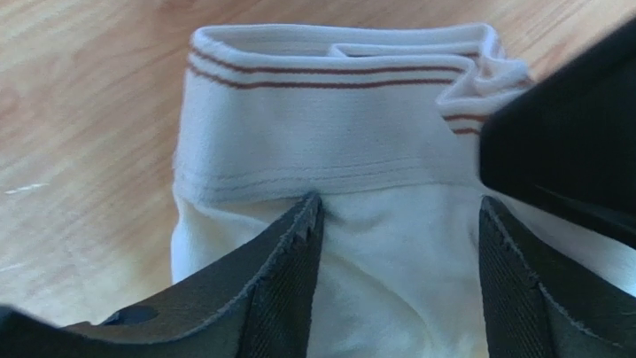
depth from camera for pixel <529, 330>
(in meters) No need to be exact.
Its depth is about 0.09 m.

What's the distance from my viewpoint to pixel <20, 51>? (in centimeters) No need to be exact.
Estimated at 14 cm.

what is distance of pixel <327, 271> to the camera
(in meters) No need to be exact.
Looks like 0.16 m.

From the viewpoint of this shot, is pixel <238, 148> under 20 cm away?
Yes.

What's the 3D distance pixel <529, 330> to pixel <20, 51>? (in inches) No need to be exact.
About 5 in.

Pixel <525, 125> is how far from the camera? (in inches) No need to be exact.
Maybe 3 in.

